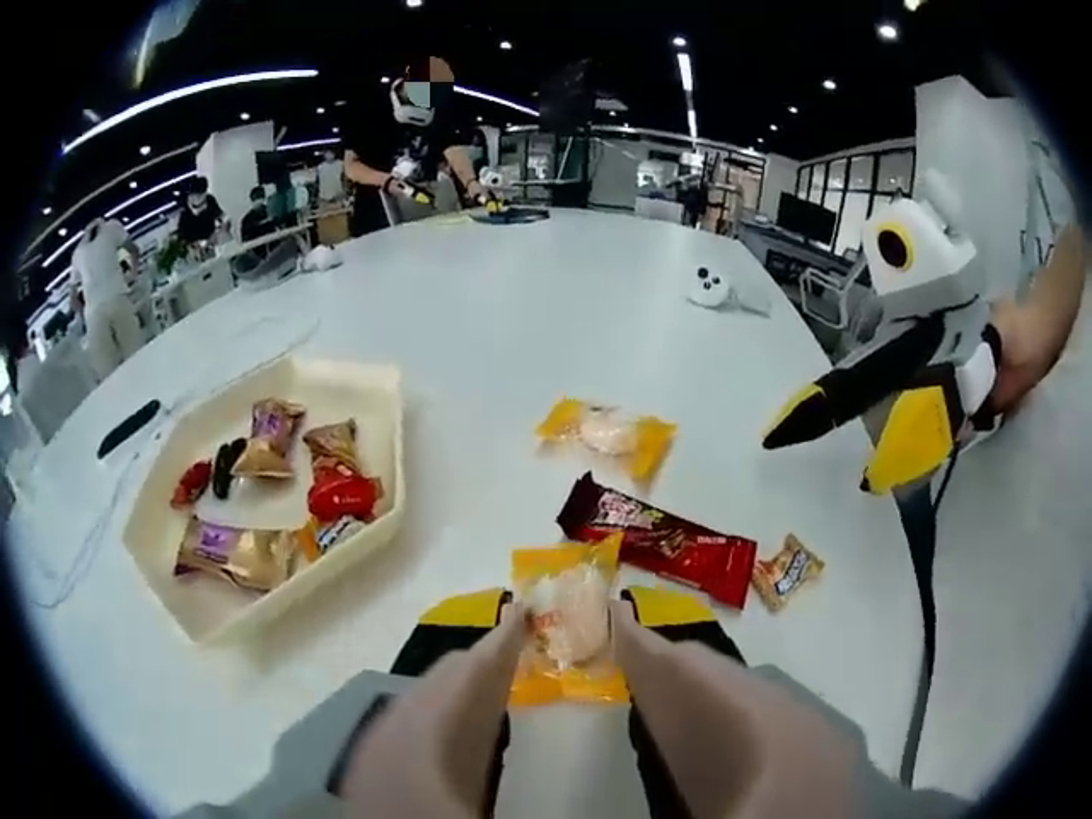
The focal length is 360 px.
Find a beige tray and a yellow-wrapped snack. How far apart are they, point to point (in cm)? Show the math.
Beige tray: pixel (316, 384), depth ≈ 22.0 cm
Yellow-wrapped snack: pixel (635, 439), depth ≈ 19.1 cm
Gap across the image ≈ 22.1 cm
Depth gap = 22.0 - 19.1 = 2.9 cm
Total distance = √(gap across the image² + depth gap²) = √(22.1² + 2.9²) = 22.3 cm
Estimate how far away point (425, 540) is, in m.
0.152
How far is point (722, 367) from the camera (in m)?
0.300
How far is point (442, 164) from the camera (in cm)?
122.1
